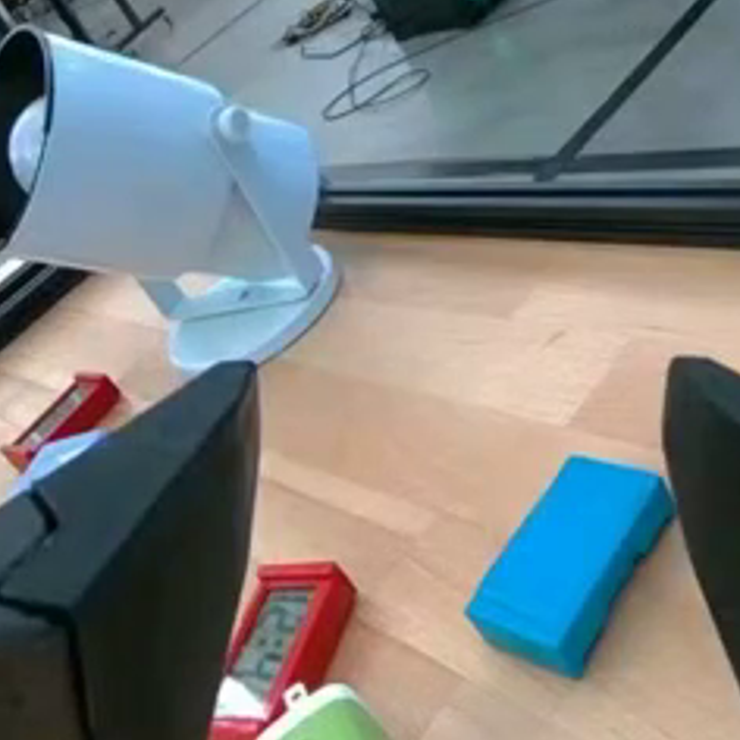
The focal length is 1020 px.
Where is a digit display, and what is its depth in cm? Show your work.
Location: (280, 613)
Edges: (248, 687), (294, 588)
Size in the image = √((294 - 248)² + (687 - 588)²) = 109 px
True size ≈ 3.4 cm
Depth = focal length · true size / size in the image = 1020 · 3.4 / 109 = 31.8 cm
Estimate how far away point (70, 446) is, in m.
0.477
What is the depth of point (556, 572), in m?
0.285
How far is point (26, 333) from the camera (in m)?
0.729
